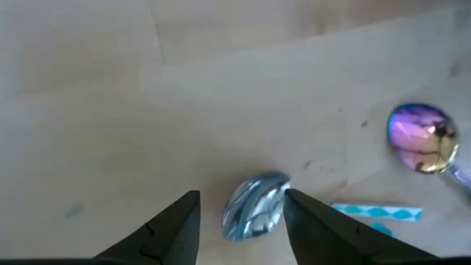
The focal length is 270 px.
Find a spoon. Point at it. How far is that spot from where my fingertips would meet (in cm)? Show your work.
Where the fingertips would meet: at (240, 198), depth: about 11.0 cm
Spoon: at (423, 130), depth: about 17.2 cm
Forward = object depth - fingertip depth = 17.2 - 11.0 = 6.2 cm
Right of the fingertips: about 12.3 cm
Down from the fingertips: about -3.2 cm
Total distance = sqrt(forward^2 + right^2 + down^2) = sqrt(6.2^2 + 12.3^2 + (-3.2)^2) = 14.1 cm
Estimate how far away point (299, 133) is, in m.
0.146
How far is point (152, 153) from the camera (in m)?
0.115
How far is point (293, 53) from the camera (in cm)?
13.2
